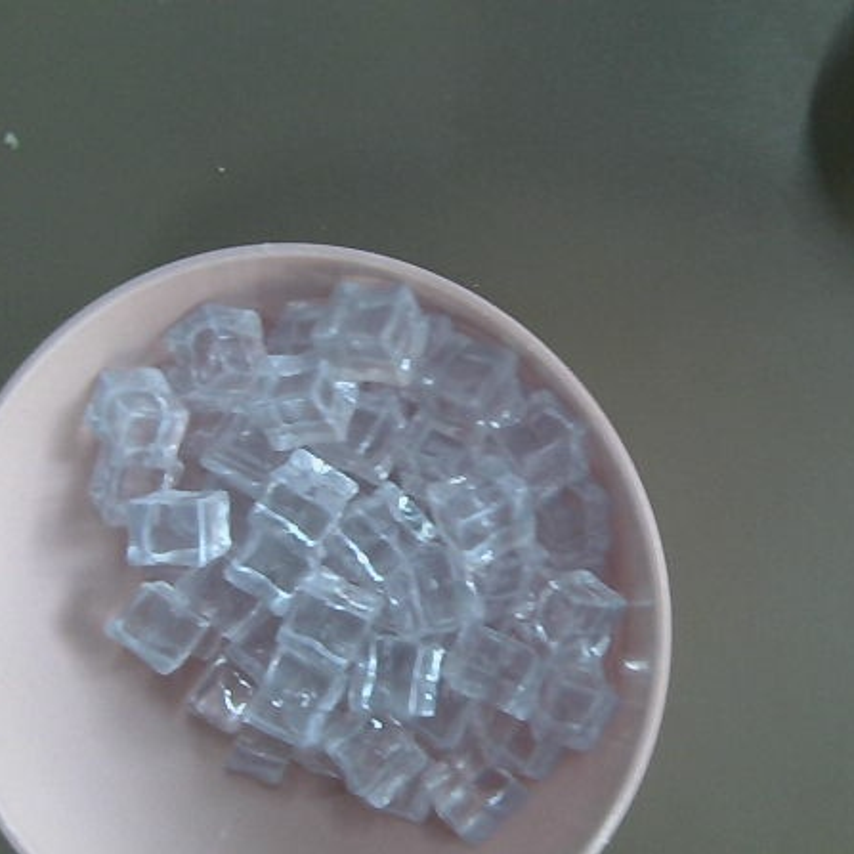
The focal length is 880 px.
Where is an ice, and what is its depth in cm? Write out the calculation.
Position in the image: (178, 526)
Edge pixels: (178, 491), (178, 564)
Size in pixels = 564 - 491 = 73 px
True size ≈ 2.3 cm
Depth = focal length × true size / size in pixels = 880 × 2.3 / 73 = 27.7 cm
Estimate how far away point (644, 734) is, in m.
0.23
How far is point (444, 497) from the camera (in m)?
0.26
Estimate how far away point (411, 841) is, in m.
0.29
